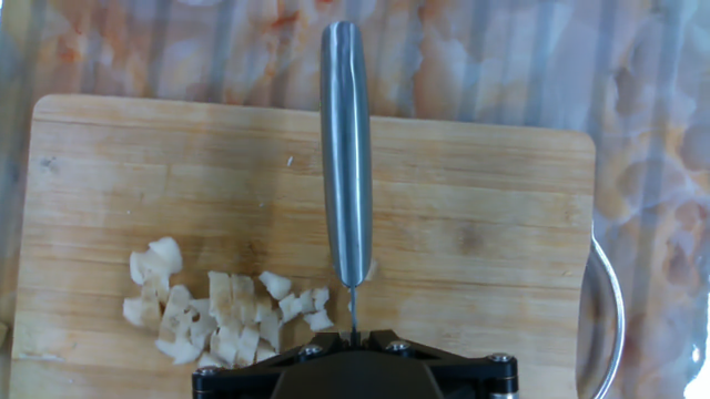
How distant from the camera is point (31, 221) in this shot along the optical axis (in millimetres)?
300

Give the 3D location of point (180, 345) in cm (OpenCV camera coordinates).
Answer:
(-10.1, 7.8, 28.3)

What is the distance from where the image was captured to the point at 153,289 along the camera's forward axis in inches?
10.88

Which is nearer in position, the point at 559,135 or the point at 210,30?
the point at 559,135

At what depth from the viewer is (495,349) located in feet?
0.966

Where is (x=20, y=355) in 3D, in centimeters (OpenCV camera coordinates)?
(-20.2, 8.9, 29.7)

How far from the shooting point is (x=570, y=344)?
29.5 cm

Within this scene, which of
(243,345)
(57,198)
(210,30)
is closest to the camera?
(243,345)

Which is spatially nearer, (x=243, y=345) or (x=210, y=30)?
(x=243, y=345)

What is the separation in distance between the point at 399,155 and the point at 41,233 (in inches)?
8.62

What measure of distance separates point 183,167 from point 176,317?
0.287 feet

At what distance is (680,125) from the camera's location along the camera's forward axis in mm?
316

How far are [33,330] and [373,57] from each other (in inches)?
10.41

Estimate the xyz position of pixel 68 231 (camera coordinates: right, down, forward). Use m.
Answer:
(-0.173, 0.015, 0.300)

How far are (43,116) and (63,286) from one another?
4.03 inches

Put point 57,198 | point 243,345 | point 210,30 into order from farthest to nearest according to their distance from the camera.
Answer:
point 210,30 → point 57,198 → point 243,345

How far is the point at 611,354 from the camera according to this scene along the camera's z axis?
30.7 centimetres

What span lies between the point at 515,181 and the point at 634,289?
103mm

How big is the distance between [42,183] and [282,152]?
14.4 centimetres

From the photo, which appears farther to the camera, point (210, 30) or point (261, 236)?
point (210, 30)

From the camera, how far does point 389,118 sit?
302 mm

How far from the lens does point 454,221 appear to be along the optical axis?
298 millimetres

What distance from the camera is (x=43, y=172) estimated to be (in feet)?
0.987
